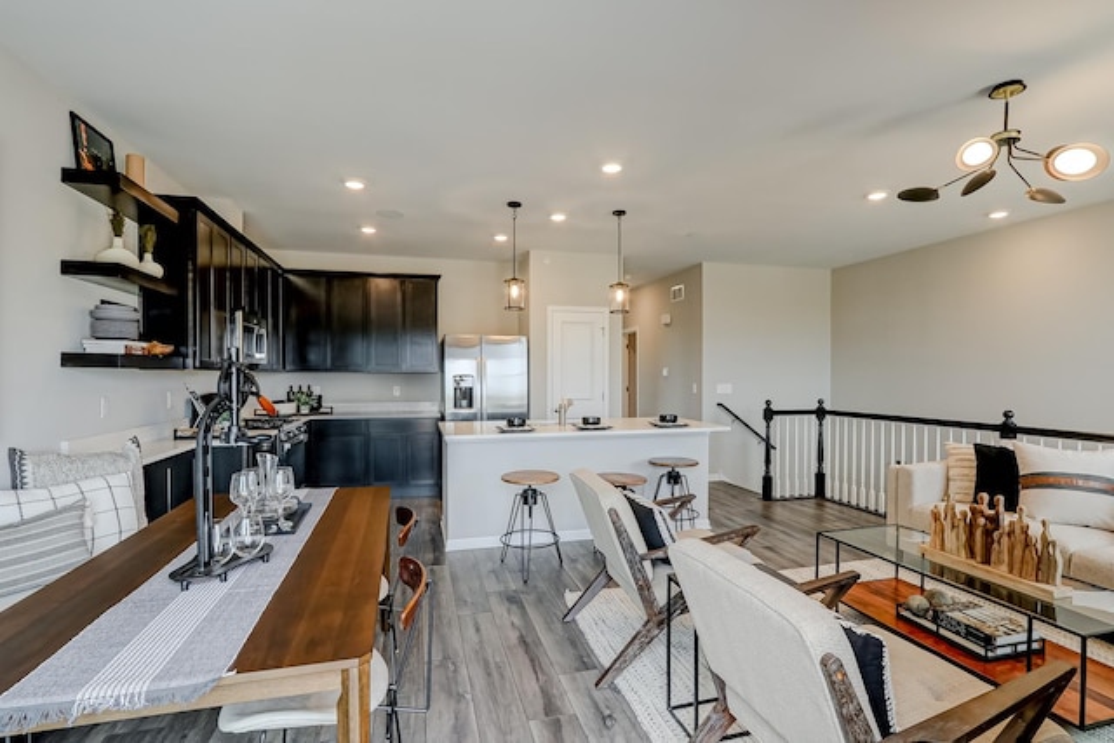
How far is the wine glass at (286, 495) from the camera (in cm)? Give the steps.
Opposite edges: (285, 465), (290, 531)
Real size ~ 24.5 cm
Apparent size = sqrt((290 - 285)**2 + (531 - 465)**2) = 66 px
Focal length ~ 560 px
Distance from the camera = focal length * real size / apparent size = 560 * 24.5 / 66 = 207.9 cm
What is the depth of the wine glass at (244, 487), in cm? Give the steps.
Opposite edges: (249, 468), (249, 512)
Real size ~ 14.6 cm
Apparent size = 512 - 468 = 44 px
Distance from the camera = focal length * real size / apparent size = 560 * 14.6 / 44 = 185.8 cm
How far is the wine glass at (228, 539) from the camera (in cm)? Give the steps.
Opposite edges: (230, 511), (226, 562)
Real size ~ 15.8 cm
Apparent size = sqrt((230 - 226)**2 + (562 - 511)**2) = 51 px
Distance from the camera = focal length * real size / apparent size = 560 * 15.8 / 51 = 173.5 cm
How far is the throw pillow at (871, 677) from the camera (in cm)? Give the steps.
Opposite edges: (846, 620), (888, 736)
Real size ~ 27.5 cm
Apparent size = sqrt((888 - 846)**2 + (736 - 620)**2) = 123 px
Distance from the camera = focal length * real size / apparent size = 560 * 27.5 / 123 = 125.2 cm
